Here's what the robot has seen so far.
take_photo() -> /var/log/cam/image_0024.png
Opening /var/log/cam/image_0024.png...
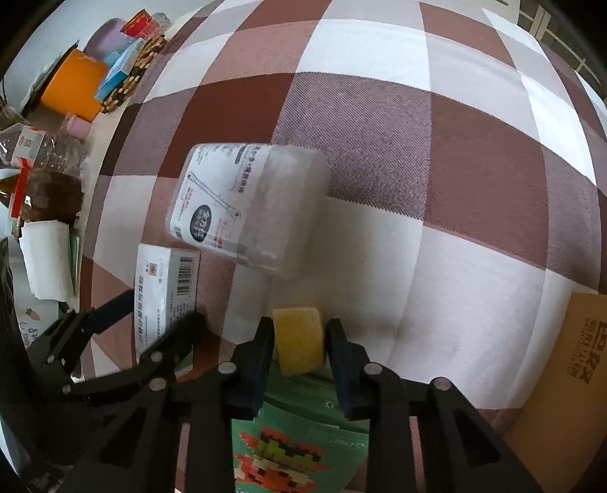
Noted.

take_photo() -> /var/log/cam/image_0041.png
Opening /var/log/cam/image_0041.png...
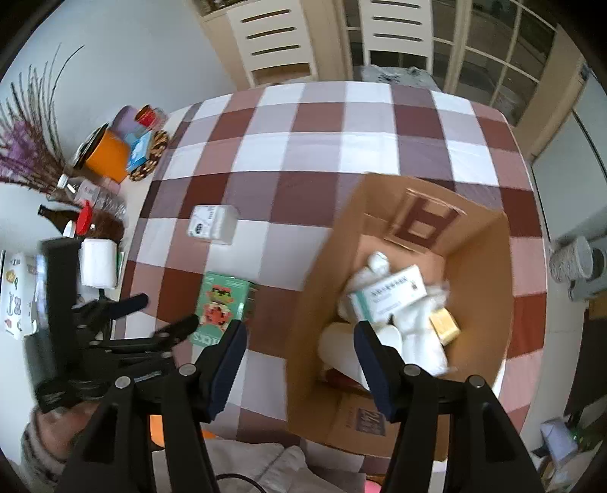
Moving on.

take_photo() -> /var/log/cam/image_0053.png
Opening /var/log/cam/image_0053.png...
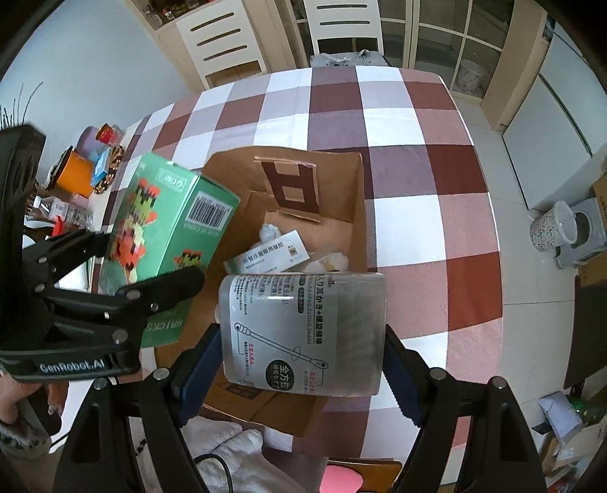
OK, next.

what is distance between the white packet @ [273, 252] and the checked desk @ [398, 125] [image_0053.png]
316 millimetres
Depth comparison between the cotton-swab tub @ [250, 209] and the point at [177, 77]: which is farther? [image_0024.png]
the point at [177, 77]
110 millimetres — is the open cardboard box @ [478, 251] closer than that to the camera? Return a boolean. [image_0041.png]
false
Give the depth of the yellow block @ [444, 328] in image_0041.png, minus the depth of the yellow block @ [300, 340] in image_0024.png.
99 millimetres
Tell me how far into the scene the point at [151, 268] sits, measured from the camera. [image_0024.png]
128 millimetres
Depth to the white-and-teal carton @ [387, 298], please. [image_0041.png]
227 millimetres
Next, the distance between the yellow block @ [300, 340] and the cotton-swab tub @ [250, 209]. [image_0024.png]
67 millimetres
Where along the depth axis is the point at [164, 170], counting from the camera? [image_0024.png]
165 millimetres
